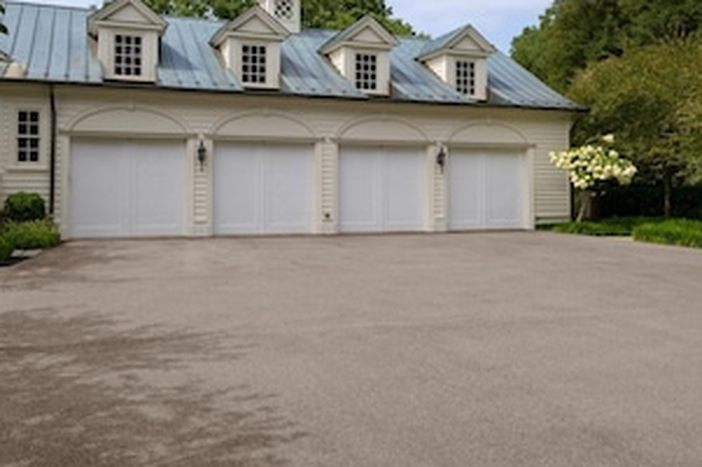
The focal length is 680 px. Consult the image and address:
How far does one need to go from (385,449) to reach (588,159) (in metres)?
16.8

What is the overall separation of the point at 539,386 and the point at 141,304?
4847 millimetres

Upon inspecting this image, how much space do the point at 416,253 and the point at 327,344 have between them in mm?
7610

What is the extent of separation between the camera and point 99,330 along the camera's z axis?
6.79 meters

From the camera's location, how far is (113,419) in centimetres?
439

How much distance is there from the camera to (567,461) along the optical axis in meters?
3.89

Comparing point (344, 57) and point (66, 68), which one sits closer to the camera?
point (66, 68)

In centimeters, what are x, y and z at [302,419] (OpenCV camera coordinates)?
(-32, 116, 446)

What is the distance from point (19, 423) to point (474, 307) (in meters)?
5.34

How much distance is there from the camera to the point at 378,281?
10122 mm

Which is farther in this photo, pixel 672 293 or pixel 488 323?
pixel 672 293

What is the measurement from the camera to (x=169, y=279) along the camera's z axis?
1005 centimetres

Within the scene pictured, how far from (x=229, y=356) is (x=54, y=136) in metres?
11.1

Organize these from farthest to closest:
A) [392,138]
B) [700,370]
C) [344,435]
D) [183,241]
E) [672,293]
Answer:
[392,138]
[183,241]
[672,293]
[700,370]
[344,435]

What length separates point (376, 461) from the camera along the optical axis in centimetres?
385

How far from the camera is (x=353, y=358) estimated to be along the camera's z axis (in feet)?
19.4

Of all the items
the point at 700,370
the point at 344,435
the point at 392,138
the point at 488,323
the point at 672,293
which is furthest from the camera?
the point at 392,138

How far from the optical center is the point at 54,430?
4.16 m

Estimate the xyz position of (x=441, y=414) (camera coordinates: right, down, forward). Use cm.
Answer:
(58, 115, 458)

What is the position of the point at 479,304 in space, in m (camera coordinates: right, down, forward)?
(1.53, 0.83, 8.44)

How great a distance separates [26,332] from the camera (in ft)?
21.8

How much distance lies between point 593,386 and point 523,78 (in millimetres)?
18050

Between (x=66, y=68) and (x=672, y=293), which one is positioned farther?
(x=66, y=68)
